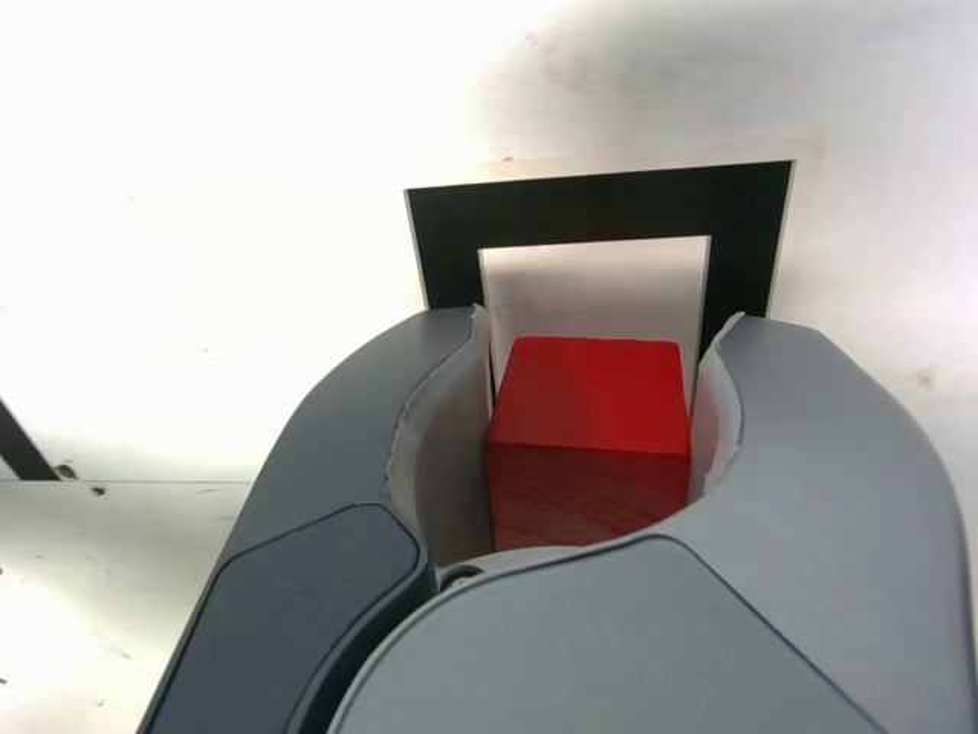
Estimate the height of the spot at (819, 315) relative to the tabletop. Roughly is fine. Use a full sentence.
Relative to the tabletop, the height of the spot at (819, 315) is 0 centimeters.
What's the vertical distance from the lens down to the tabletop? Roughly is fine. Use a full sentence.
The camera is 15 centimeters above the tabletop.
